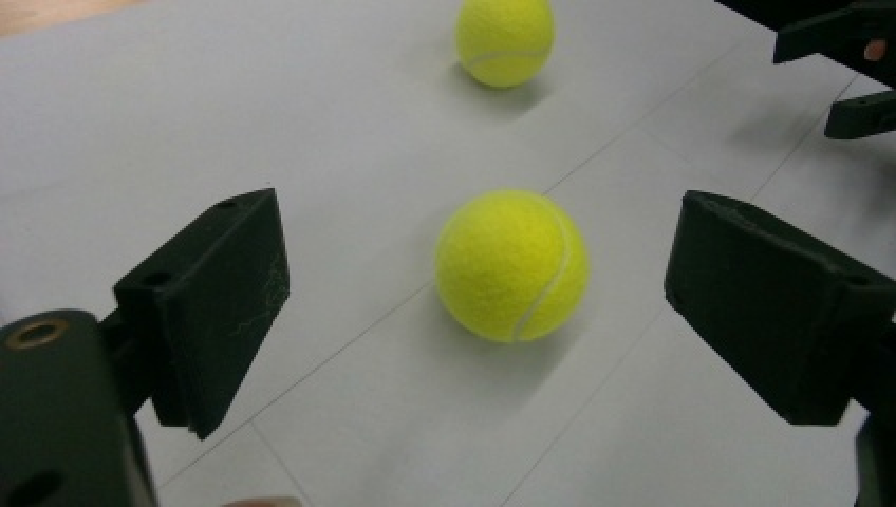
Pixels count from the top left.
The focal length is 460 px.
width of the tennis ball at pixel 512,256 in scene: 6 centimeters.
